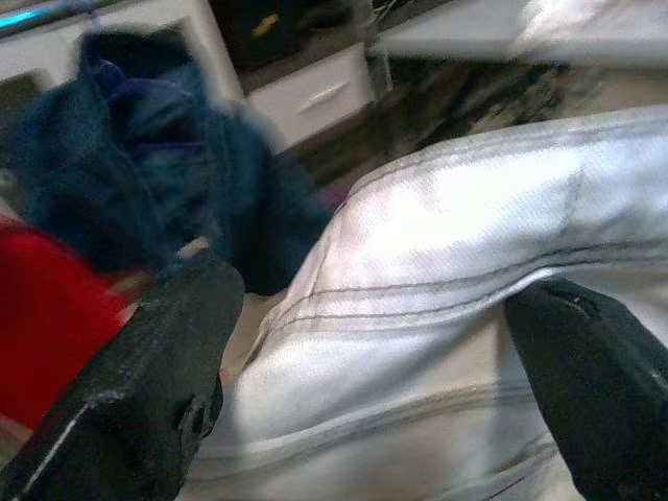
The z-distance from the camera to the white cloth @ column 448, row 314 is 3.8 inches.
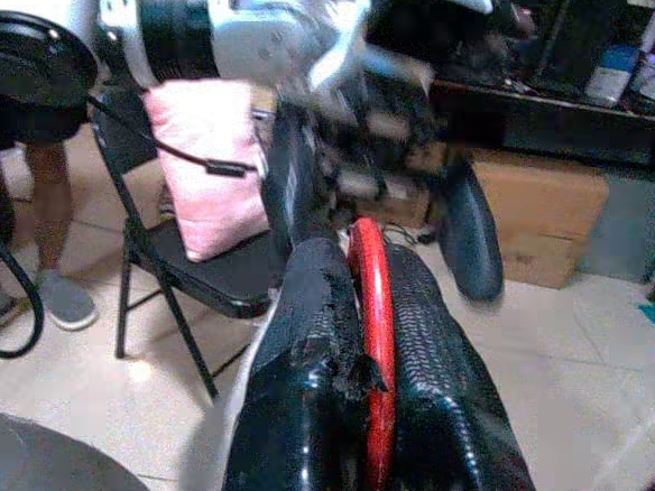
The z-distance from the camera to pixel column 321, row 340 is 2.4 inches.
